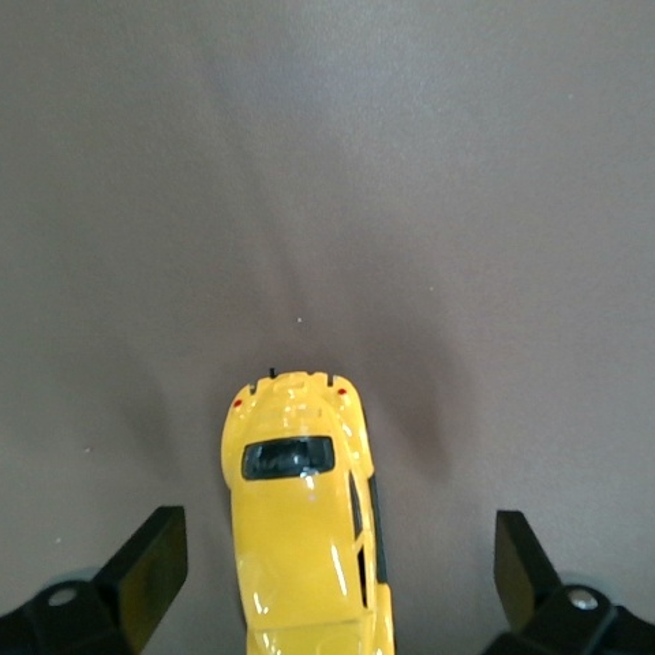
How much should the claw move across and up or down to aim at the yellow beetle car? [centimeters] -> I'd say 1.3 cm to the left and 2.7 cm up.
